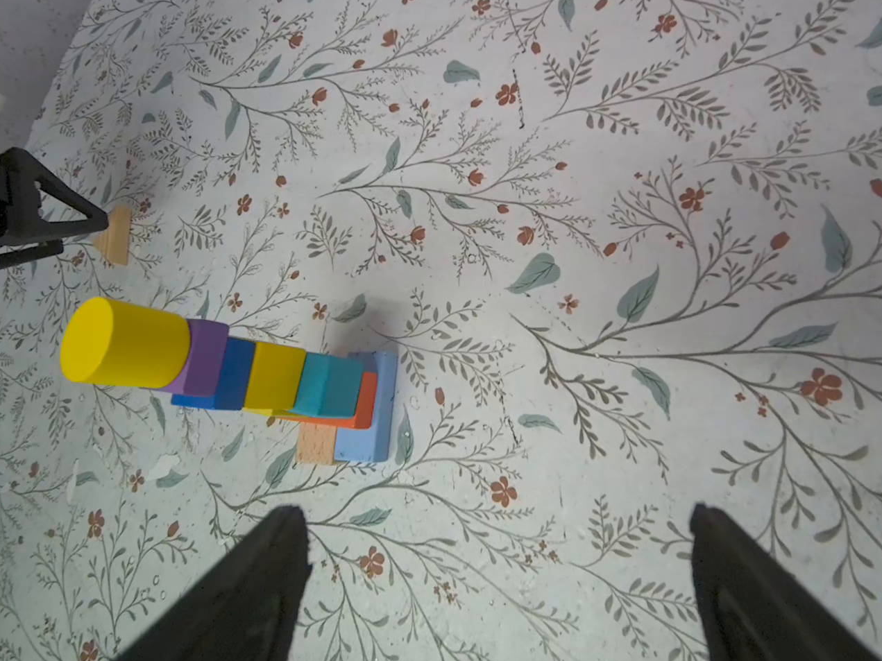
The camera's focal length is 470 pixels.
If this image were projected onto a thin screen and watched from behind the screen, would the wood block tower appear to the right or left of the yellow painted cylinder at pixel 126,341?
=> Left
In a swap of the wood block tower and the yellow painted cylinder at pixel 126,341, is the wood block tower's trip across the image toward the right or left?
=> Left
